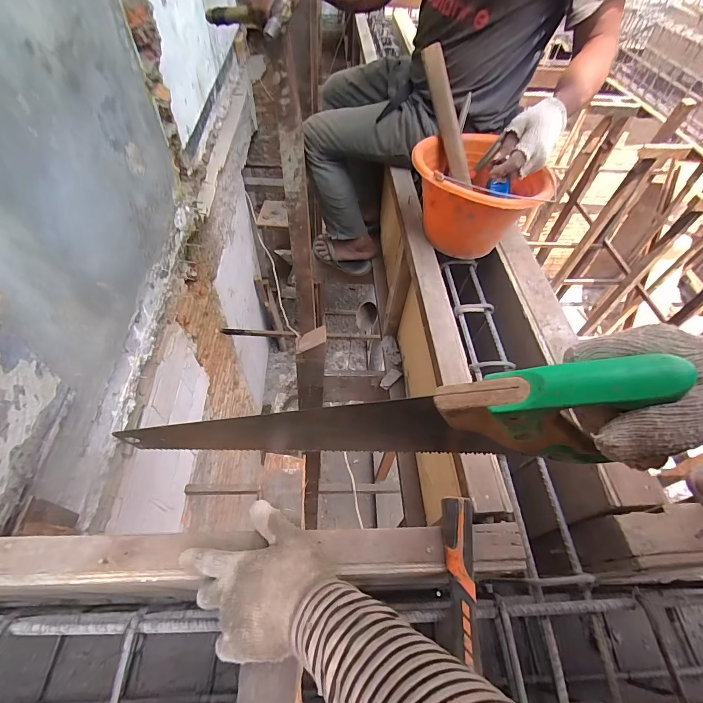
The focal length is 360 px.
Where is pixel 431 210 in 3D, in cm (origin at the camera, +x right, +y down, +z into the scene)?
(15.6, -27.9, 72.0)

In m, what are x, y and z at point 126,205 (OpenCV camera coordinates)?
(-0.791, -0.513, 1.271)

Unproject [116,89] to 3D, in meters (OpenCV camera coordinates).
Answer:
(-0.767, -0.856, 1.179)

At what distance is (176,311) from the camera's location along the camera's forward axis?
5.646 ft

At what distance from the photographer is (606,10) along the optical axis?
1.978ft

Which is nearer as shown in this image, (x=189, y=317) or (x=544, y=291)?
(x=544, y=291)

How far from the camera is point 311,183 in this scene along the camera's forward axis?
1089mm

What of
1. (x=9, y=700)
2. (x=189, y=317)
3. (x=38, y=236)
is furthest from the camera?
(x=189, y=317)

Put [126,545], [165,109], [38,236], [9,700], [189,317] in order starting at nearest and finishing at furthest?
[126,545], [9,700], [38,236], [165,109], [189,317]

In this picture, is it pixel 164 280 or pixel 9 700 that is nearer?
pixel 9 700

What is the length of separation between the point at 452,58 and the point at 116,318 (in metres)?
1.167

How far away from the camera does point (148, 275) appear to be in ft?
4.646

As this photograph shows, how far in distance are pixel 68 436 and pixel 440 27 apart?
129.5 centimetres

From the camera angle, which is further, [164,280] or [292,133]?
[164,280]

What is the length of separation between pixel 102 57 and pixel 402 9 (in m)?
1.444

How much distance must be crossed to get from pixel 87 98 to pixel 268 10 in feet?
2.142

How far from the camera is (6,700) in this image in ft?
1.953

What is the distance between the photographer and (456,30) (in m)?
0.697

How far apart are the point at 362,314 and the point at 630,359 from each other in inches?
66.70

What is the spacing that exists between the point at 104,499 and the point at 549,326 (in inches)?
52.92

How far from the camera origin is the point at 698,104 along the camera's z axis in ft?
5.560

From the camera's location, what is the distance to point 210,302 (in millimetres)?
2287

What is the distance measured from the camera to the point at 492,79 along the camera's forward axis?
73.9 cm
